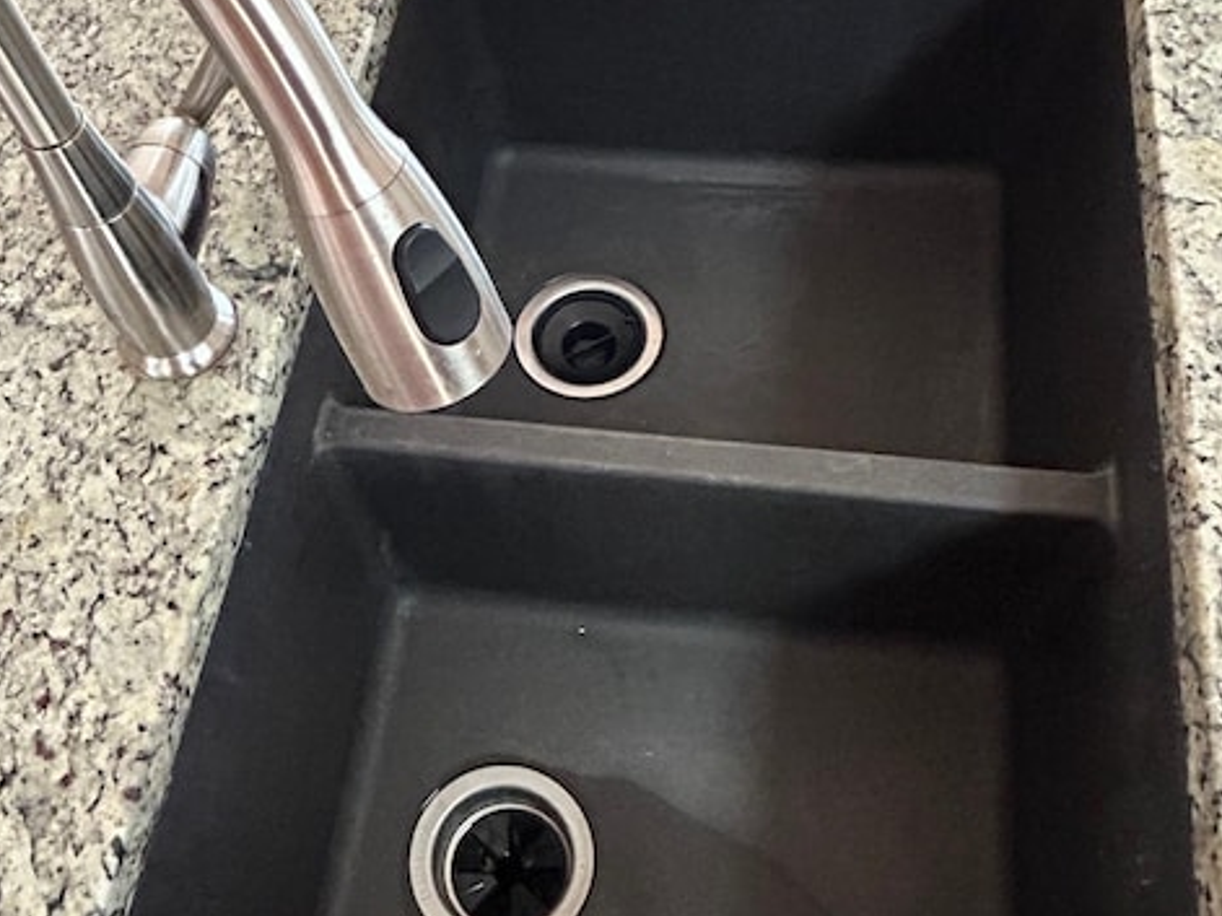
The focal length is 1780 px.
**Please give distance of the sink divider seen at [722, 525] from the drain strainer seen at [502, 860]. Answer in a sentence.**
A string stretched from the sink divider seen at [722, 525] to the drain strainer seen at [502, 860] would measure 0.211 metres.

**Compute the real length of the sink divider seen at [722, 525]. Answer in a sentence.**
From one end to the other, the sink divider seen at [722, 525] is roughly 0.398 metres.

